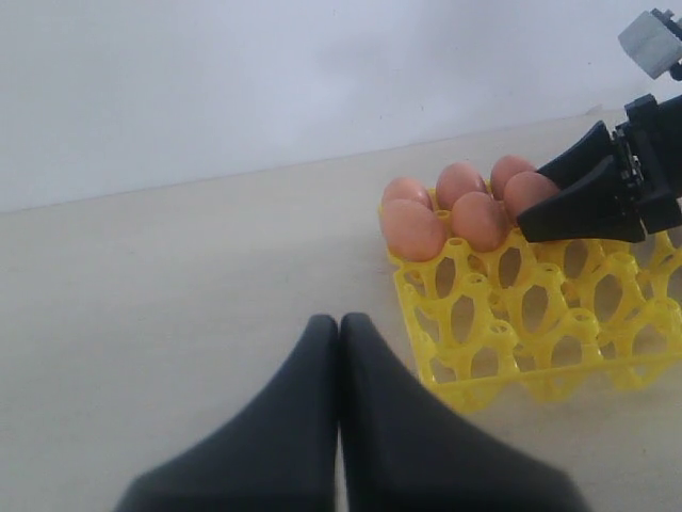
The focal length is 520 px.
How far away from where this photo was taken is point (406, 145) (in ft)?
1.82

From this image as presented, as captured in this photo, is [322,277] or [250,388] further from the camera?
[322,277]

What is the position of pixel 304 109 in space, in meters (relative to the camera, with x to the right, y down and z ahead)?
(-0.034, -0.120, 0.513)

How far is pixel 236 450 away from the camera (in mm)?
64

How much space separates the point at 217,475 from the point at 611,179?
260 mm

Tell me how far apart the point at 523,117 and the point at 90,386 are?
1.537 ft

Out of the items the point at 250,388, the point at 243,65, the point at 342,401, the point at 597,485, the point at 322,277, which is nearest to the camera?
the point at 342,401

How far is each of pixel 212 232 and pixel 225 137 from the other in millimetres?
112

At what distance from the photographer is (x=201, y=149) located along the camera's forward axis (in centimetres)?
52.0

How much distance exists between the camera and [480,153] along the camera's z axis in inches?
20.68

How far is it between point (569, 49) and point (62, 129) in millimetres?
491

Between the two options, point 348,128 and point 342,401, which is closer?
point 342,401

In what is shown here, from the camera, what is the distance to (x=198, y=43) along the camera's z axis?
1.526 feet

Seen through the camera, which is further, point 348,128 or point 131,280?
point 348,128

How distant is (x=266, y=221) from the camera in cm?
46.1

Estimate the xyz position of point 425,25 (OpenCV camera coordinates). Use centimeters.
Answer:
(8.0, -19.1, 48.6)

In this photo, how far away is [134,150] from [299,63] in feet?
0.59

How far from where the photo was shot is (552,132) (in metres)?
0.54

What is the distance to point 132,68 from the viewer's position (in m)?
0.47

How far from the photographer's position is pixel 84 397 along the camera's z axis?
12.41 inches

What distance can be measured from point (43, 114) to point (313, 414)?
50.2cm

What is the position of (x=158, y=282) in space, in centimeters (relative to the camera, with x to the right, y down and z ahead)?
(-13.8, 3.8, 40.3)

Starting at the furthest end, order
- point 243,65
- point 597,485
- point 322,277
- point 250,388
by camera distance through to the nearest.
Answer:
point 243,65 → point 322,277 → point 250,388 → point 597,485
